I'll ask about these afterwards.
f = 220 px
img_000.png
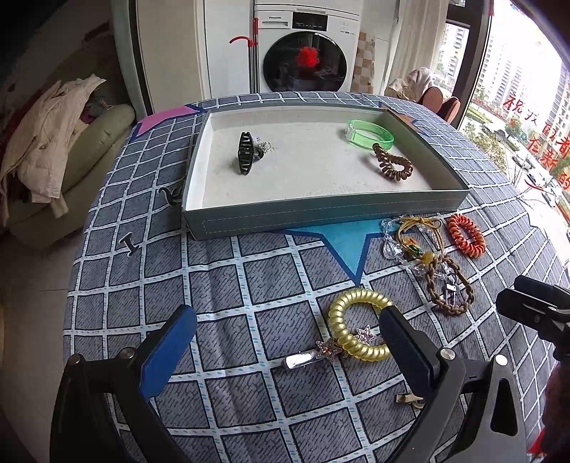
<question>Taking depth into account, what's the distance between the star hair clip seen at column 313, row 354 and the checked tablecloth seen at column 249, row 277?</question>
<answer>70 mm</answer>
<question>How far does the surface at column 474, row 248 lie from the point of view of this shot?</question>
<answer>166 mm</answer>
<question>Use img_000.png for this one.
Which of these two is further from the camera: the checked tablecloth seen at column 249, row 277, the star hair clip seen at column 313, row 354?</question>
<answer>the checked tablecloth</answer>
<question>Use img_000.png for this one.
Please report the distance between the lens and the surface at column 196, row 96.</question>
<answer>775 mm</answer>
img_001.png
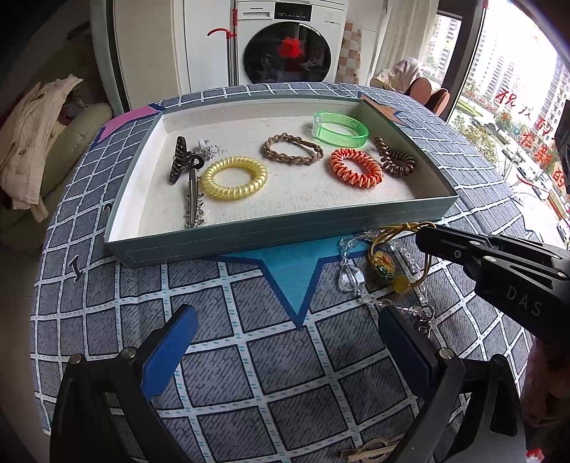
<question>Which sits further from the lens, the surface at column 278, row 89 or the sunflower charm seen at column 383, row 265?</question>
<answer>the surface at column 278, row 89</answer>
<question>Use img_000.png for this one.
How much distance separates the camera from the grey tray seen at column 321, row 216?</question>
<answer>174 mm</answer>
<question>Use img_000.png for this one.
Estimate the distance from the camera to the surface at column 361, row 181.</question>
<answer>219 mm</answer>
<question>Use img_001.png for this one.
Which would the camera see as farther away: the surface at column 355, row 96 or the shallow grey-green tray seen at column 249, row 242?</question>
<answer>the surface at column 355, row 96</answer>
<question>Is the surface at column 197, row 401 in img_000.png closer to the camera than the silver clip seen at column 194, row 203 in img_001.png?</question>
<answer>yes</answer>
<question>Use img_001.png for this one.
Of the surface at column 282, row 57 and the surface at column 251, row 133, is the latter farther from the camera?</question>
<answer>no</answer>
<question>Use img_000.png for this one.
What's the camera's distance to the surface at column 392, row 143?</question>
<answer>262 mm</answer>
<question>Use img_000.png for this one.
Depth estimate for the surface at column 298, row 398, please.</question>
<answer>109 mm</answer>
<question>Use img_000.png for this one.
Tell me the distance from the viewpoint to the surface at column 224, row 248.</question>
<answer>169 mm</answer>
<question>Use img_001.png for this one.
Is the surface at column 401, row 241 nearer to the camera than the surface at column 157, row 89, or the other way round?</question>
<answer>the surface at column 401, row 241</answer>
